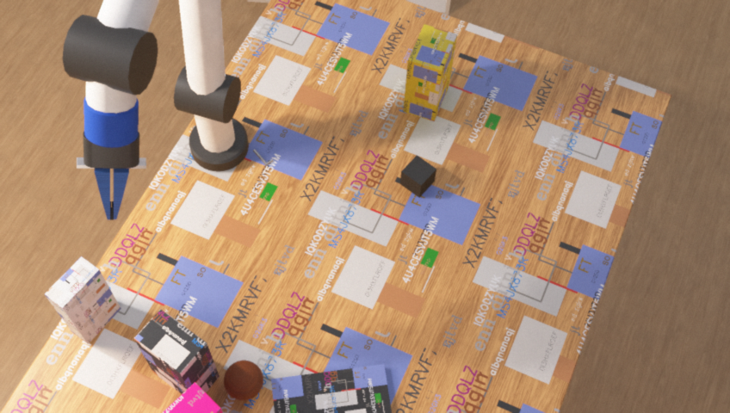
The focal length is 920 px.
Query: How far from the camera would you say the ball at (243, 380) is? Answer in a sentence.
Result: It's roughly 1.52 m from the lens.
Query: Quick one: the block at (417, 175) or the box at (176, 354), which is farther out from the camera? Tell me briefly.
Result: Probably the block.
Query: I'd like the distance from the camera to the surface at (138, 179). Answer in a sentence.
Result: It's 2.69 m away.
